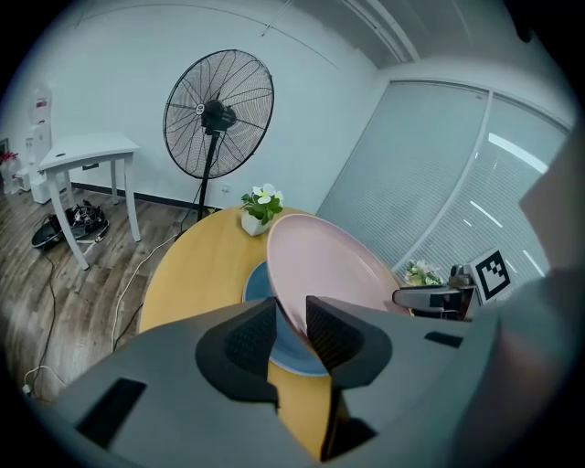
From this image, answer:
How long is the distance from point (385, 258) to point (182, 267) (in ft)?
3.98

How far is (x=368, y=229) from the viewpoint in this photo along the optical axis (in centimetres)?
111.4

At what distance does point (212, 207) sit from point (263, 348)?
1731 millimetres

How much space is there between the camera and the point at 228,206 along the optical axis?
1532mm

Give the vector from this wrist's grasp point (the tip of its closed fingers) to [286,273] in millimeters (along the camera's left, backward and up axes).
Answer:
(12, -23, 12)

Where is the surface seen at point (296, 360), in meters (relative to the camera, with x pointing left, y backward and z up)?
(-0.010, -0.170, -0.203)

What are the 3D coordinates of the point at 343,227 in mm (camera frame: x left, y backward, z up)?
(-538, -1351, 51)

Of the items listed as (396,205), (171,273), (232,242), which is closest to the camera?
(171,273)

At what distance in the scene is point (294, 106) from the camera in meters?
1.05

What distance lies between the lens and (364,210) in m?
1.17

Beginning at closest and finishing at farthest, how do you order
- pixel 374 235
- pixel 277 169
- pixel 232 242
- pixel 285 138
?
pixel 232 242 < pixel 374 235 < pixel 285 138 < pixel 277 169

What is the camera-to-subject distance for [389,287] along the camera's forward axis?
181 mm

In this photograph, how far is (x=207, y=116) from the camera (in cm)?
55.1

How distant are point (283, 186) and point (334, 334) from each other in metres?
1.53

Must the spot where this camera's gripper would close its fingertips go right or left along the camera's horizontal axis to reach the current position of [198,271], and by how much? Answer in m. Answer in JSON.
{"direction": "left", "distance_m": 0.187}

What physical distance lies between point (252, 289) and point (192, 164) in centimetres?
88.4

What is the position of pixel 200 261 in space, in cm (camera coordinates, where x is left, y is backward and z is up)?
(18.5, -25.3, -6.2)

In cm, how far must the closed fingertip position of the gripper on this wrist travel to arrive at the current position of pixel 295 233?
7.7

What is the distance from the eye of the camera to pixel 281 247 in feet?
0.47

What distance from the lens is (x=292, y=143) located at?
48.90 inches

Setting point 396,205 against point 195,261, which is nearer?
point 195,261

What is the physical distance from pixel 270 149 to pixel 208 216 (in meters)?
1.18

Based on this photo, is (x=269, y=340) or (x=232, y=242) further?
(x=232, y=242)

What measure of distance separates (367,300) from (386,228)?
105.9cm

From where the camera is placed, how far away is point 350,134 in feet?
4.07

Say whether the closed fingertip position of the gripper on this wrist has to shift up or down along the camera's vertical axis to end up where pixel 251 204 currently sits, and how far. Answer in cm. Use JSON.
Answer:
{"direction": "up", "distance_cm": 12.2}

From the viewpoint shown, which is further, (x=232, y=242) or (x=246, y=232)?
(x=246, y=232)
